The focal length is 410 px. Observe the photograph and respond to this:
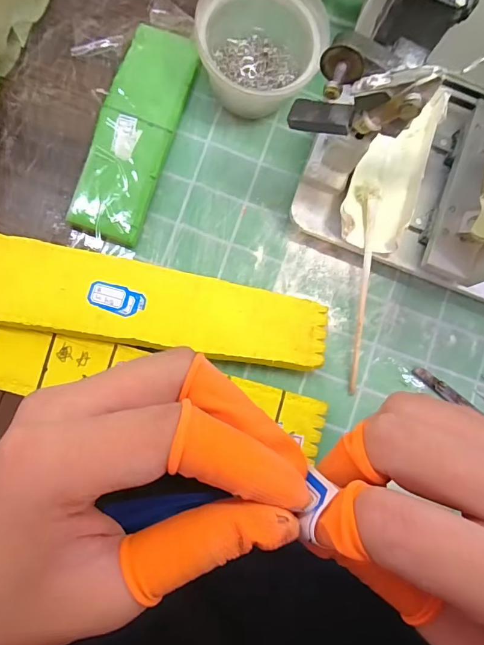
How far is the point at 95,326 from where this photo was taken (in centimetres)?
29.8

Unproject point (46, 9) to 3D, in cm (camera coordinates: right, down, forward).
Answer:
(-16.6, -26.2, 36.1)

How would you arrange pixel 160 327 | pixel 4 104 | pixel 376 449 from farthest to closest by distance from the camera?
pixel 4 104
pixel 160 327
pixel 376 449

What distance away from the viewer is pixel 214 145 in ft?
1.193

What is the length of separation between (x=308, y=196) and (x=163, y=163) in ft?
0.395

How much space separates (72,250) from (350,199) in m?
0.224

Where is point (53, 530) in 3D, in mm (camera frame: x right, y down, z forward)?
(-55, 60, 111)

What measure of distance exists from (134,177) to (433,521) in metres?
0.313

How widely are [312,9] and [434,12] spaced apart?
9.6cm

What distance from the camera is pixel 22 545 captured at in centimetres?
10.8

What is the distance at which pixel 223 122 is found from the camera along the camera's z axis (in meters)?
0.371

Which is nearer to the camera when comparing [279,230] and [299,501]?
[299,501]

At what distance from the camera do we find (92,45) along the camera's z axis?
36.2 cm

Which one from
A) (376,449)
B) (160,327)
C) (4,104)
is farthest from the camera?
(4,104)

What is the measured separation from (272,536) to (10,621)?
0.271 ft

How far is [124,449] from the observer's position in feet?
0.364

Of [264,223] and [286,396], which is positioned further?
[264,223]

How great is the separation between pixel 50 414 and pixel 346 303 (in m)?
0.280

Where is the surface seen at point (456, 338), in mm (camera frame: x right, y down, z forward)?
(182, 15, 366)

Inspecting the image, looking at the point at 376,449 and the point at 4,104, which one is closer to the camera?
the point at 376,449

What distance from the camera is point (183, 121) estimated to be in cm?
36.3

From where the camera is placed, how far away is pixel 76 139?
349 millimetres

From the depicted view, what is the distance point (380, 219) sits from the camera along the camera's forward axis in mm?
343
